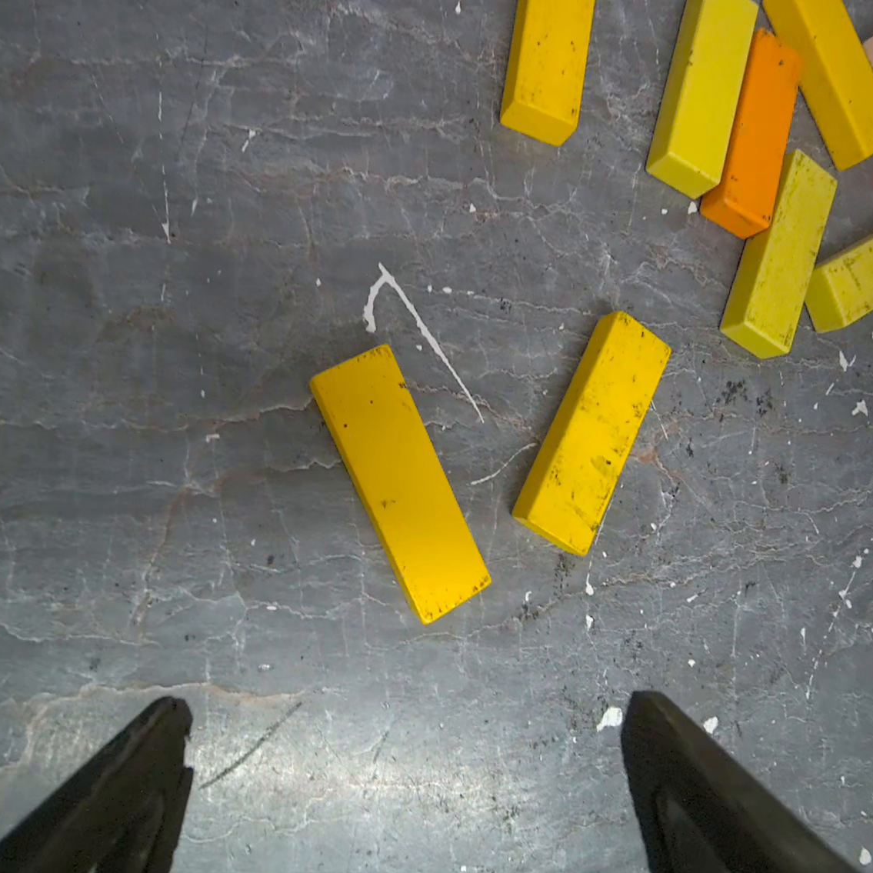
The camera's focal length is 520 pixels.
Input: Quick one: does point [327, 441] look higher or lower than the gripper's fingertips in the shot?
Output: Higher
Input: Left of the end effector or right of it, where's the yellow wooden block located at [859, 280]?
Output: Right
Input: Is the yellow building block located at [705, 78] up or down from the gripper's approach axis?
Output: Up
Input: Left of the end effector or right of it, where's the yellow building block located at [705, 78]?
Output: Right
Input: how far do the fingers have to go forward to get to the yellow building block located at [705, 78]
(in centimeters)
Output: 21.0 cm
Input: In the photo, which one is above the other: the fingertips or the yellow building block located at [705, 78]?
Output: The yellow building block located at [705, 78]
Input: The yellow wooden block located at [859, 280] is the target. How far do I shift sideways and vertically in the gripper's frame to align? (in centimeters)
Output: 21.7 cm to the right / 4.1 cm up
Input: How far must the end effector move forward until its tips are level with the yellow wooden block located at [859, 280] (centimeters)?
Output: 19.2 cm
